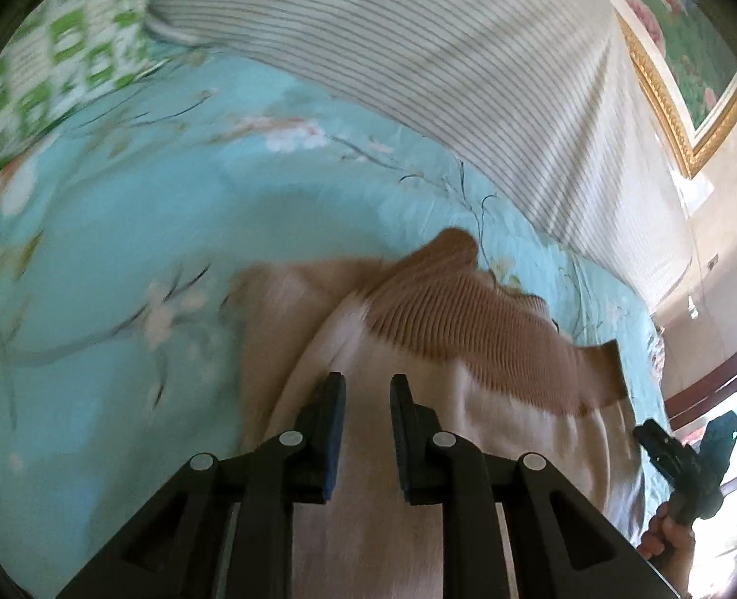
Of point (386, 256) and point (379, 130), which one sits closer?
point (386, 256)

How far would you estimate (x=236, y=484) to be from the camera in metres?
0.062

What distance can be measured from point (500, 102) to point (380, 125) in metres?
0.147

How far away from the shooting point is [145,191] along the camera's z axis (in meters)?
0.118

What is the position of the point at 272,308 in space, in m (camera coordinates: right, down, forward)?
(-0.044, 0.004, 0.130)

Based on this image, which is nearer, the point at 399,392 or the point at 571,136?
the point at 399,392

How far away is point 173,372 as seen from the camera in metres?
0.105

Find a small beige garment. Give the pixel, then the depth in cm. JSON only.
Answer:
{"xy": [366, 480], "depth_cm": 10.7}

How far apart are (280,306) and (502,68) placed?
1.073 feet

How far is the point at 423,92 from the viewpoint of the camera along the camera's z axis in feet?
0.880

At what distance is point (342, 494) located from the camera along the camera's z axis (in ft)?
0.329

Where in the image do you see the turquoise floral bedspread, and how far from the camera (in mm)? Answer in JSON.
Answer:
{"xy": [131, 251], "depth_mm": 108}

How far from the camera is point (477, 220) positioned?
26.5 cm

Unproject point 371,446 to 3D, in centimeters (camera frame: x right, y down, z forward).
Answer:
(0.1, 6.2, 11.6)

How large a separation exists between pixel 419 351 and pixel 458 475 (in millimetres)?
94

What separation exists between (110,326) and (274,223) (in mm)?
102

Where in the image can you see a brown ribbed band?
(470, 334)

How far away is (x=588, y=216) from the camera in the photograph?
15.11 inches

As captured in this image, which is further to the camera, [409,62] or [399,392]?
[409,62]

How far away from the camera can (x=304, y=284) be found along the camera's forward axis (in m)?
0.144
